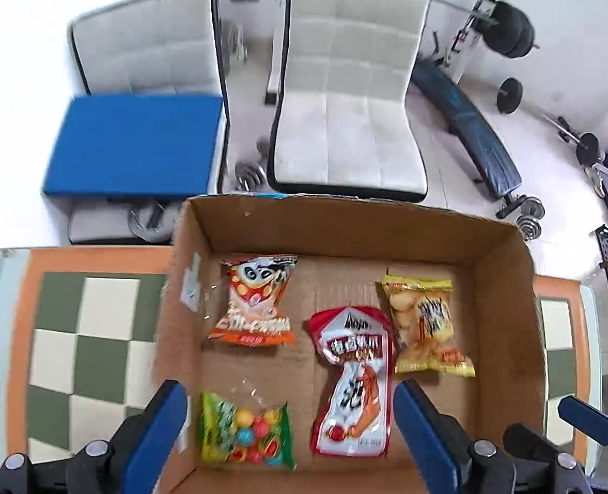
By what amount is the spot at pixel <548, 396> deeper than the spot at pixel <424, 445> in centimetres?
Answer:
Around 24.1 cm
How much distance separates the camera from the spot at pixel <306, 223> in centimetres?
Answer:
Around 30.2 cm
i need the depth for the spot at pixel <128, 190>
[centimetres]
Answer:
Around 65.2 cm
Say which is nearer to the lens: the spot at pixel <468, 396> or the spot at pixel <399, 175>.
Answer:
The spot at pixel <468, 396>
